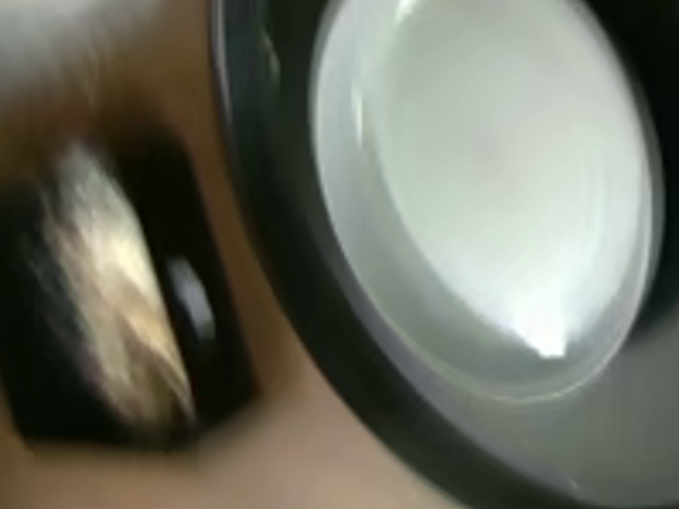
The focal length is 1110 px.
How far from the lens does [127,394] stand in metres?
0.740

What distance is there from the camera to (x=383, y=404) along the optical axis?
21.81 inches

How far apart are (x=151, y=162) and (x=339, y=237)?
16.8 centimetres

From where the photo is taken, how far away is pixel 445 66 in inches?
18.22

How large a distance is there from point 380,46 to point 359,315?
141 mm

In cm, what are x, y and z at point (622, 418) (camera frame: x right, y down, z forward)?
(11.3, 6.6, 43.7)

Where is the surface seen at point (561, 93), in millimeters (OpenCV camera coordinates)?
(84, -61, 416)

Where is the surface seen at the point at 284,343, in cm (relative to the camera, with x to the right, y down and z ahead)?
(-2.5, 4.7, 62.9)

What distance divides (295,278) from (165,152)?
127 mm

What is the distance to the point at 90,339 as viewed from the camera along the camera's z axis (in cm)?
76.4

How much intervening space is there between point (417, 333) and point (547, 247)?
92 millimetres

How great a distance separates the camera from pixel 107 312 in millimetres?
733

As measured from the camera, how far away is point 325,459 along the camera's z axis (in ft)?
2.059

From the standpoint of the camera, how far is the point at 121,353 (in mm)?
733

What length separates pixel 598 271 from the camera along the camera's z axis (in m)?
0.421

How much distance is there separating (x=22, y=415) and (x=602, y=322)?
537mm

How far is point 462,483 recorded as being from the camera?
525 mm
